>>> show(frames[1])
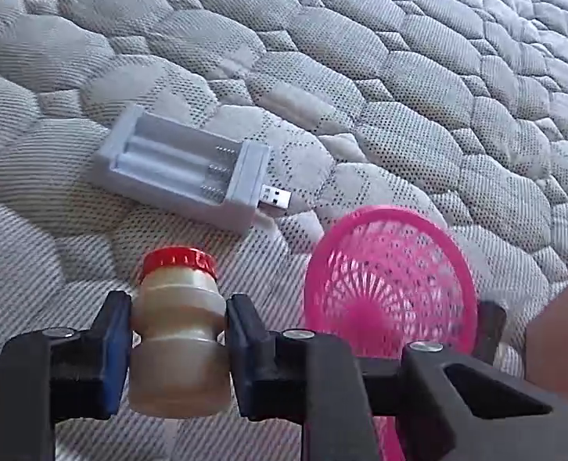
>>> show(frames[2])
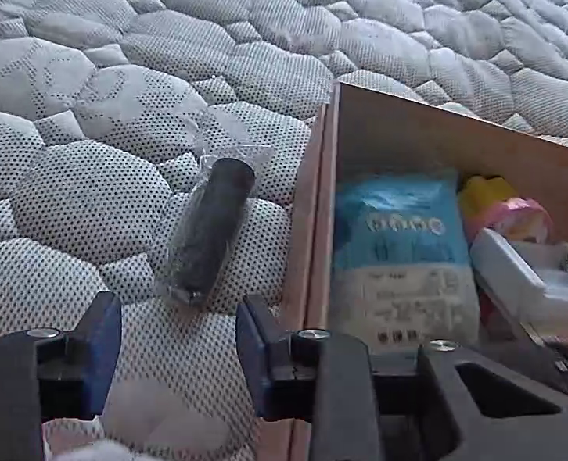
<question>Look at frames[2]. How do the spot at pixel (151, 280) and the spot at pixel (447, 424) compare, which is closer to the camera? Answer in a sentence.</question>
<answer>The spot at pixel (447, 424) is nearer.</answer>
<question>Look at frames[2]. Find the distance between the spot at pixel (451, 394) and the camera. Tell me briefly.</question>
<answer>Estimated at 8.2 centimeters.</answer>
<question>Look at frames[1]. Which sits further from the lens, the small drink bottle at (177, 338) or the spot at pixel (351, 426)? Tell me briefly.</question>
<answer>Probably the small drink bottle at (177, 338).</answer>
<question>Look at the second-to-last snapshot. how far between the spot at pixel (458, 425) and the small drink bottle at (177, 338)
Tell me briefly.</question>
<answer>Just about 6.4 centimeters.</answer>
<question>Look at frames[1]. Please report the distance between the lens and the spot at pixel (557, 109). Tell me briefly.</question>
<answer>43.6 centimeters, roughly.</answer>
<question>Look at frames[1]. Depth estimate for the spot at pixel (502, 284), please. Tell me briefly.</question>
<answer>Somewhere near 29.5 centimeters.</answer>
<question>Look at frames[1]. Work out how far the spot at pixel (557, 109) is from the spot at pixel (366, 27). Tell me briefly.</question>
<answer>About 17.3 centimeters apart.</answer>
